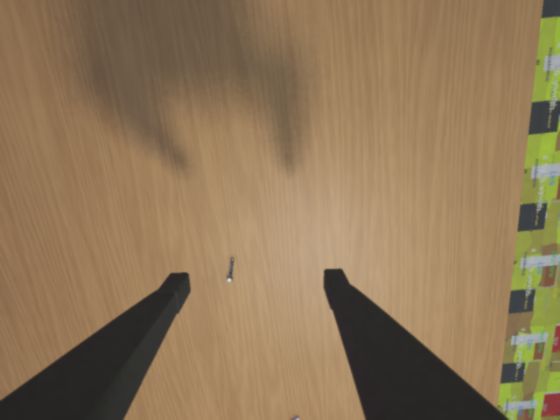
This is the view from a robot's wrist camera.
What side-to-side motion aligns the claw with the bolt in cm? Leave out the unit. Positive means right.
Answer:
-2.8
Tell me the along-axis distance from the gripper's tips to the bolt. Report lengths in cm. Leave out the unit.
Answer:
9.2
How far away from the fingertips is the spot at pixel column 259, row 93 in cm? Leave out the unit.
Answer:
13.5
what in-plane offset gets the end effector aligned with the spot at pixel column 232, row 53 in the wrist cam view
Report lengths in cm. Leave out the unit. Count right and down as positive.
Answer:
-2.0, -12.1
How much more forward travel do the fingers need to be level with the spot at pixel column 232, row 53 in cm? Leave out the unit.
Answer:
9.5
